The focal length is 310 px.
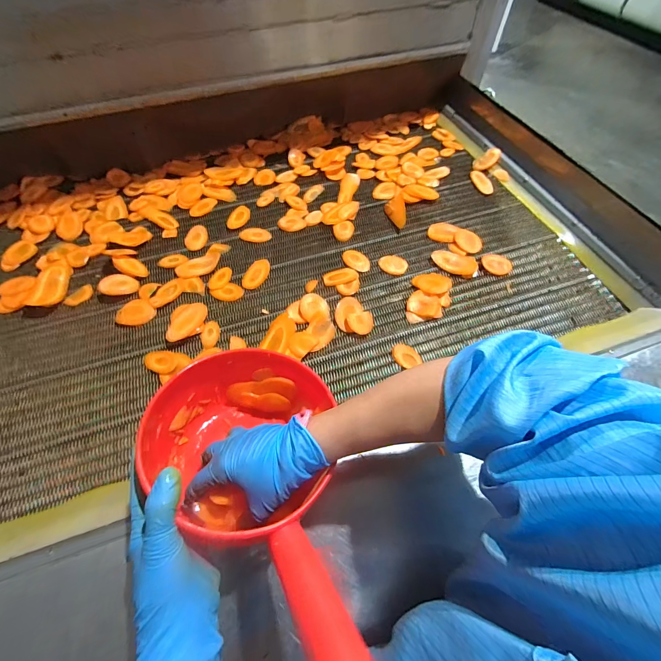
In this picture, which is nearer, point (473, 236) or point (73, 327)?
point (73, 327)

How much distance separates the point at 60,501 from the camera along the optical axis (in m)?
0.426

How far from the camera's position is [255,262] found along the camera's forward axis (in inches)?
24.70

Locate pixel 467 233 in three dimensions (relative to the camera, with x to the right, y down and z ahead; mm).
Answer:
(292, -206, 651)

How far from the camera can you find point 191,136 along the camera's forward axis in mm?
842

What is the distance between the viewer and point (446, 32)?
30.69 inches

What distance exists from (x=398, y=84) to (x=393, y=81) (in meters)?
0.018

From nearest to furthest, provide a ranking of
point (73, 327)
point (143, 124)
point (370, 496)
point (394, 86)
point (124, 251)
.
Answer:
1. point (370, 496)
2. point (73, 327)
3. point (124, 251)
4. point (143, 124)
5. point (394, 86)

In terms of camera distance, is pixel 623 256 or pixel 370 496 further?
pixel 623 256

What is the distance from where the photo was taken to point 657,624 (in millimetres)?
118

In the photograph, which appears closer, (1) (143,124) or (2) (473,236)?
(2) (473,236)

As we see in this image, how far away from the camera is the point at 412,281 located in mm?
603

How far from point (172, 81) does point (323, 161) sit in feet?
1.229

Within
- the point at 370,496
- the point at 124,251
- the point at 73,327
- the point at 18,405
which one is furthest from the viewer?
the point at 124,251

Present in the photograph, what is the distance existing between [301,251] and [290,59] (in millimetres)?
466

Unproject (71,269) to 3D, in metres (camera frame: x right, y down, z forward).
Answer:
(-0.532, -0.125, 0.626)

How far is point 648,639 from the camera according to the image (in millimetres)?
121

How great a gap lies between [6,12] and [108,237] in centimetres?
38.0

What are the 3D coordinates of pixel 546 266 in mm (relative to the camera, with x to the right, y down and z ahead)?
(443, -131, 627)

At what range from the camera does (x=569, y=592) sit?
148 millimetres

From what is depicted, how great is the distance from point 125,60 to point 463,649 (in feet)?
3.326

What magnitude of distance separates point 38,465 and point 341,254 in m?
0.612

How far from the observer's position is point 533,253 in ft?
2.116
